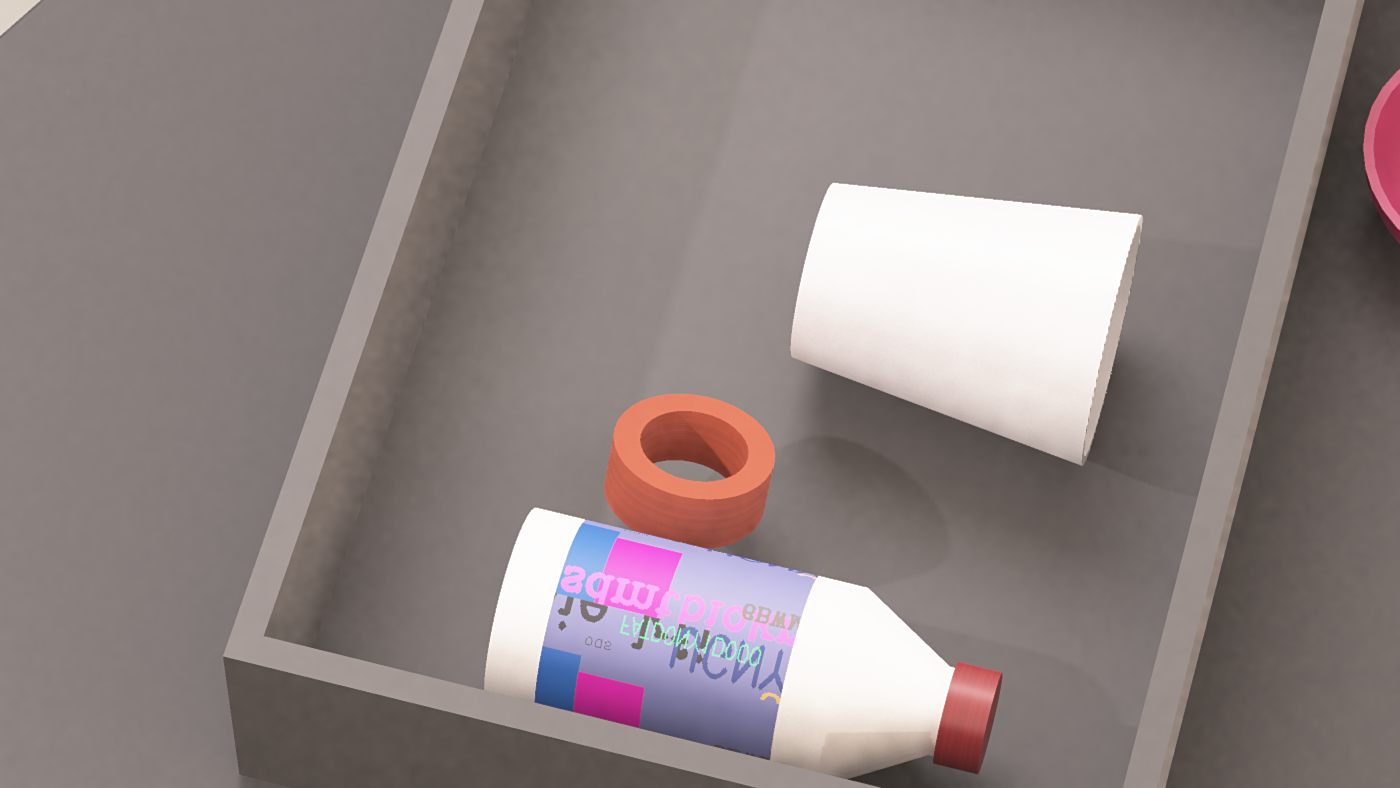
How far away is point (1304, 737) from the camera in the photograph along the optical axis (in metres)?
1.649

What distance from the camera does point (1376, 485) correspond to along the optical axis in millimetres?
1691

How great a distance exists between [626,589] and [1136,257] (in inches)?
7.92

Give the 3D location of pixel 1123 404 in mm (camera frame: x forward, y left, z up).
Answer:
(1701, -127, -3)

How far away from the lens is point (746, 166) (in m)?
1.742

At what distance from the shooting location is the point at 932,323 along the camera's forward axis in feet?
5.391

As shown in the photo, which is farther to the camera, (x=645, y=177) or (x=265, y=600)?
(x=645, y=177)

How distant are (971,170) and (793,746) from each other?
22.9 cm

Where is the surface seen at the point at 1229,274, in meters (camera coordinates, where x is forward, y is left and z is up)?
(1.724, -0.161, 0.036)

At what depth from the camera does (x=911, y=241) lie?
1.649m

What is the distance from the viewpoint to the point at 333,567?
1659mm

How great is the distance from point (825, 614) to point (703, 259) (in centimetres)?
16.7

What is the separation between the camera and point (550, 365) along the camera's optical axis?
5.595 ft

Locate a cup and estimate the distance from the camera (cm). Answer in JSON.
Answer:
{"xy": [971, 307], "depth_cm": 164.0}

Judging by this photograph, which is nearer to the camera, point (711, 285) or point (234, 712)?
point (234, 712)

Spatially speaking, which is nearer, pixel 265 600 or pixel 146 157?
pixel 265 600

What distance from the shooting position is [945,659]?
1657 millimetres
